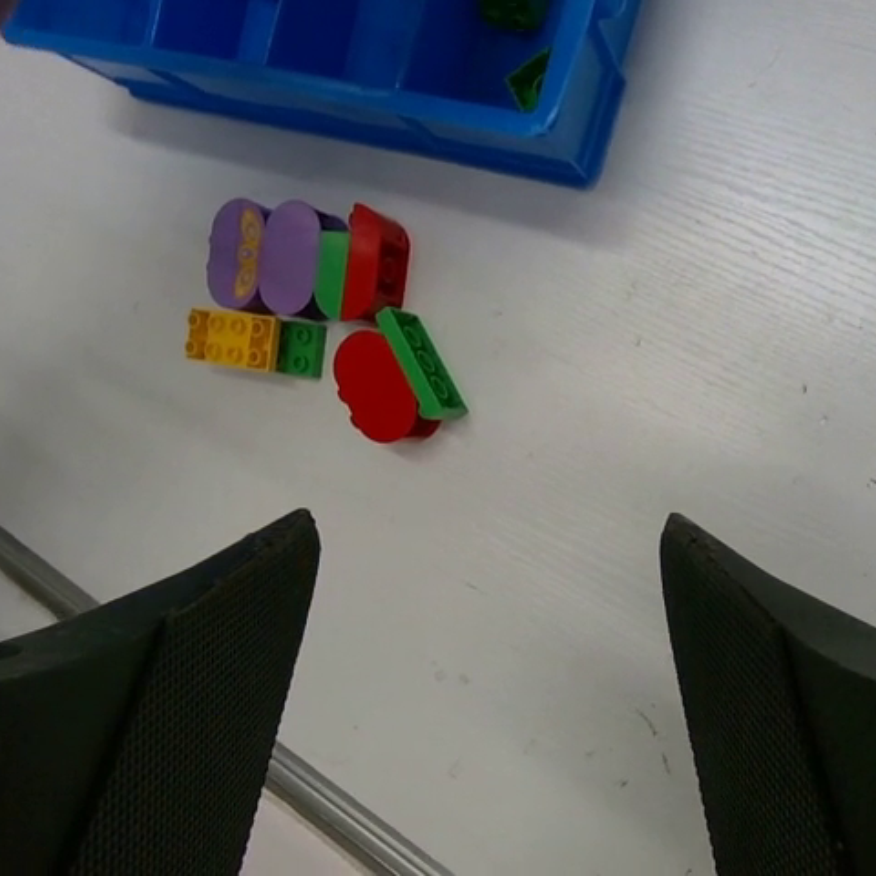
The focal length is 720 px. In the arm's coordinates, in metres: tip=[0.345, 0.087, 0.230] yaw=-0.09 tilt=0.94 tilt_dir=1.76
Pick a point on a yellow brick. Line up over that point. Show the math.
Yellow brick: pixel (229, 336)
Where the gripper would land: (663, 484)
Gap right in the image ~ -0.247 m
Gap up in the image ~ 0.081 m
Image right, in the arm's axes = (cos(yaw), sin(yaw)) = (cos(-0.09), sin(-0.09)) = (0.996, -0.090)
Image up, in the arm's axes = (-sin(yaw), cos(yaw)) = (0.090, 0.996)
Move = gap right * image right + gap up * image up = -0.247 * (0.996, -0.090) + 0.081 * (0.090, 0.996) = (-0.239, 0.103) m
Target = tip + move = (0.345, 0.087) + (-0.239, 0.103) = (0.106, 0.190) m
Distance to move = sqrt((-0.239)**2 + 0.103**2) = 0.260 m
Lined up already (within 0.02 m)? 0.260 >= 0.02, so no
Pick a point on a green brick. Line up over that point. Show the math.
Green brick: pixel (422, 362)
Where the gripper would land: (663, 484)
Gap right in the image ~ -0.123 m
Gap up in the image ~ 0.062 m
Image right, in the arm's axes = (cos(yaw), sin(yaw)) = (cos(-0.09), sin(-0.09)) = (0.996, -0.090)
Image up, in the arm's axes = (-sin(yaw), cos(yaw)) = (0.090, 0.996)
Move = gap right * image right + gap up * image up = -0.123 * (0.996, -0.090) + 0.062 * (0.090, 0.996) = (-0.117, 0.073) m
Target = tip + move = (0.345, 0.087) + (-0.117, 0.073) = (0.228, 0.160) m
Distance to move = sqrt((-0.117)**2 + 0.073**2) = 0.138 m
Lined up already (within 0.02 m)? 0.138 >= 0.02, so no
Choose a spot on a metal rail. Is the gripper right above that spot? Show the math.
Metal rail: pixel (318, 794)
Where the gripper would land: (663, 484)
Gap right in the image ~ -0.210 m
Gap up in the image ~ -0.197 m
Image right, in the arm's axes = (cos(yaw), sin(yaw)) = (cos(-0.09), sin(-0.09)) = (0.996, -0.090)
Image up, in the arm's axes = (-sin(yaw), cos(yaw)) = (0.090, 0.996)
Move = gap right * image right + gap up * image up = -0.210 * (0.996, -0.090) + (-0.197) * (0.090, 0.996) = (-0.227, -0.177) m
Target = tip + move = (0.345, 0.087) + (-0.227, -0.177) = (0.118, -0.090) m
Distance to move = sqrt((-0.227)**2 + (-0.177)**2) = 0.288 m
Lined up (within 0.02 m)? 0.288 >= 0.02, so no
